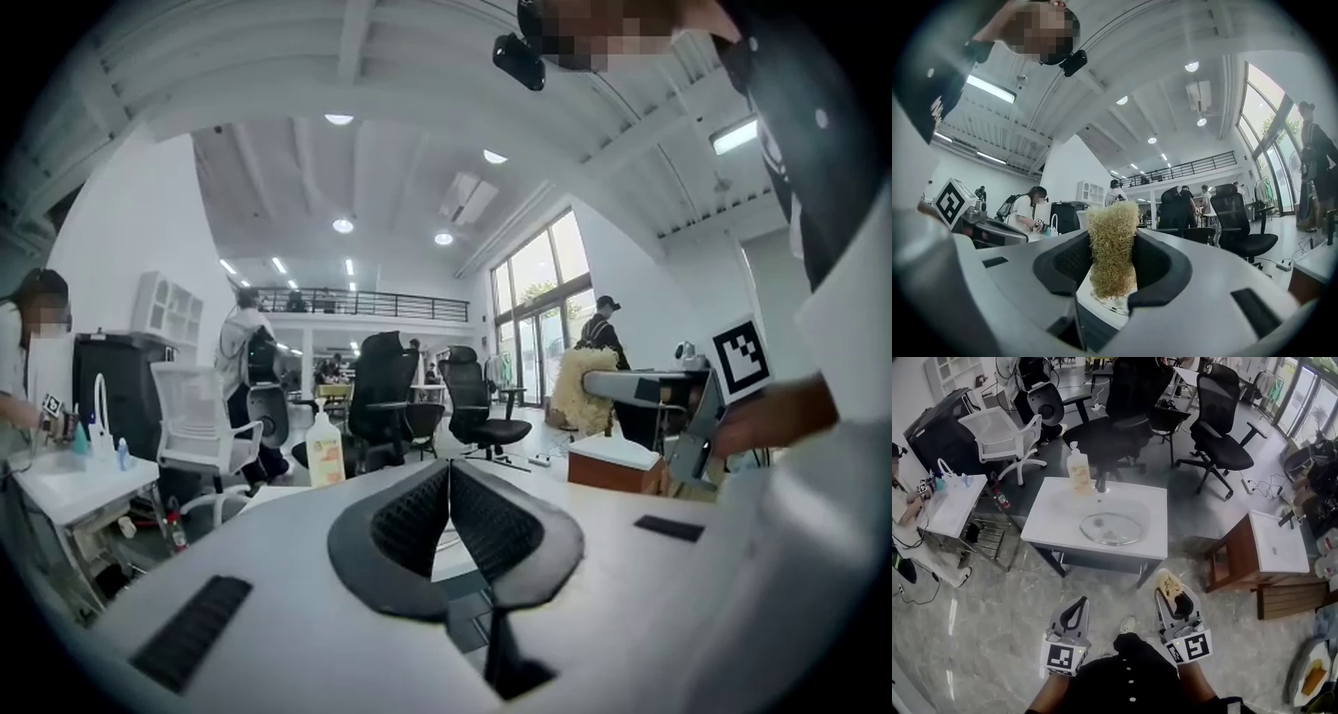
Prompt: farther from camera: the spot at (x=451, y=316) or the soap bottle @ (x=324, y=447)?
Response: the spot at (x=451, y=316)

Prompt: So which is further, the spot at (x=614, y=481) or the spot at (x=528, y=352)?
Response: the spot at (x=528, y=352)

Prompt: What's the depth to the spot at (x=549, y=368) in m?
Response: approx. 4.55 metres

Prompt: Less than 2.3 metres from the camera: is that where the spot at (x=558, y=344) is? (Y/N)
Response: N

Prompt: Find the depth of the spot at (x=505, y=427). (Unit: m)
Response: approx. 1.52 metres

